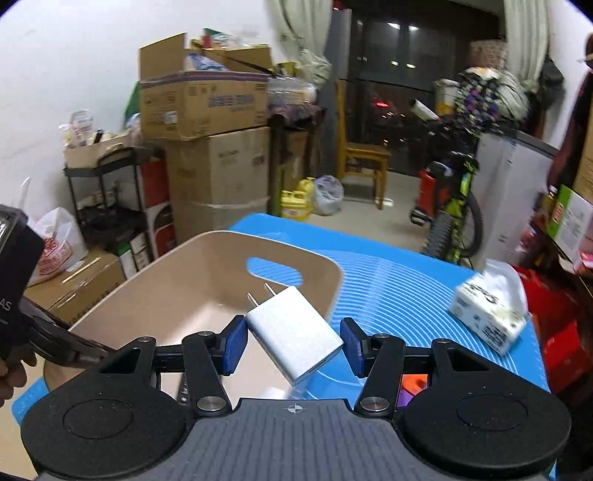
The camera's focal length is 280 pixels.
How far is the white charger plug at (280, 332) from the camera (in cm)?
14.0
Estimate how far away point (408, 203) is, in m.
2.175
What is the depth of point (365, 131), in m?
2.819
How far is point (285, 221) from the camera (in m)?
0.674
